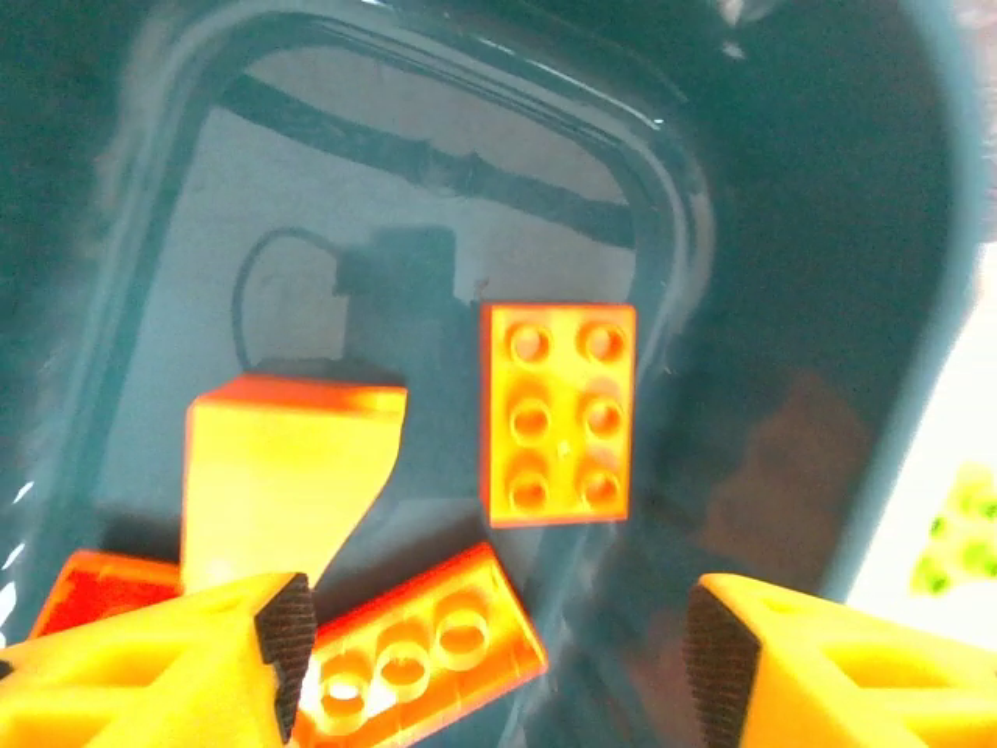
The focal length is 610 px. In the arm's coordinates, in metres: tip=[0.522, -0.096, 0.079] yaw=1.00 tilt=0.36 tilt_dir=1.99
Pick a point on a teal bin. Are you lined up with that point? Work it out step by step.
Teal bin: pixel (278, 186)
Going straight down, the gripper lands at: (452, 480)
Offset right in the picture: about -0.037 m
Offset up in the picture: about 0.071 m
Picture right, in the arm's axes = (cos(yaw), sin(yaw)) = (cos(1.00), sin(1.00)) = (0.540, 0.841)
Picture up, in the arm's axes = (-sin(yaw), cos(yaw)) = (-0.841, 0.540)
Move = offset right * picture right + offset up * picture up = -0.037 * (0.540, 0.841) + 0.071 * (-0.841, 0.540) = (-0.080, 0.007) m
Target = tip + move = (0.522, -0.096) + (-0.080, 0.007) = (0.442, -0.089) m
Distance to move = sqrt((-0.080)^2 + 0.007^2) = 0.080 m
Lined up (within 0.02 m)? 0.080 >= 0.02, so no
